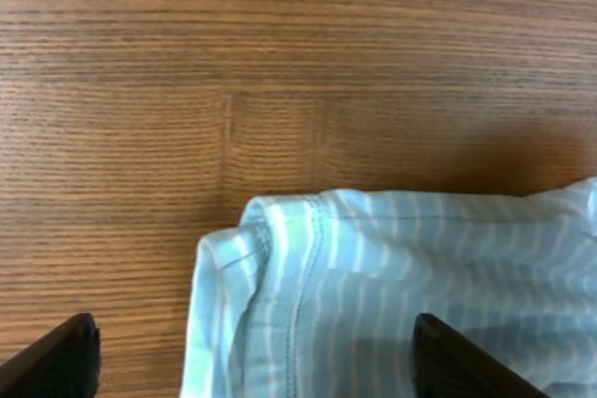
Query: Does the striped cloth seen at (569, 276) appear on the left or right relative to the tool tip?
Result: right
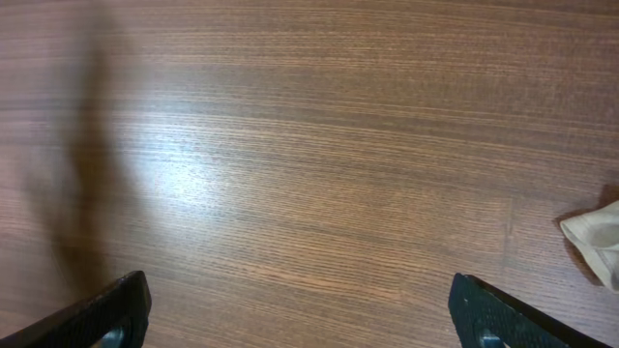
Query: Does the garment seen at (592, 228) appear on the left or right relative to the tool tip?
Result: right
